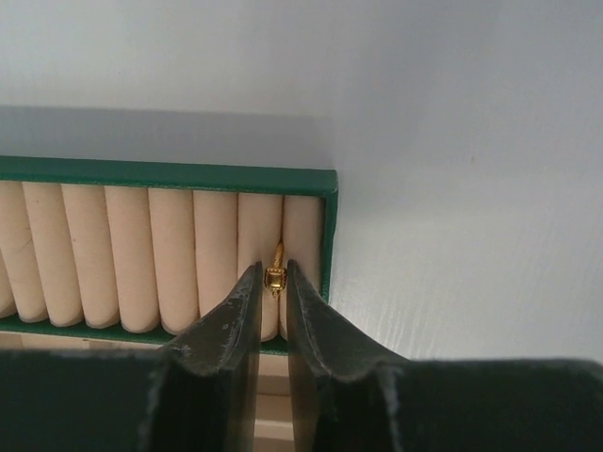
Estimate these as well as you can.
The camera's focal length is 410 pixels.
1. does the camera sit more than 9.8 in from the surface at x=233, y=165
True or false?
false
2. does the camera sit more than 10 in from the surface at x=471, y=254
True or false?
false
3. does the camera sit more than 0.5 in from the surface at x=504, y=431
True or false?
true
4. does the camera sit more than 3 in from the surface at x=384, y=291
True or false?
true
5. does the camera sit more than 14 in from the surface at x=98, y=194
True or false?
false
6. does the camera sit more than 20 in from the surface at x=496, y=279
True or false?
false
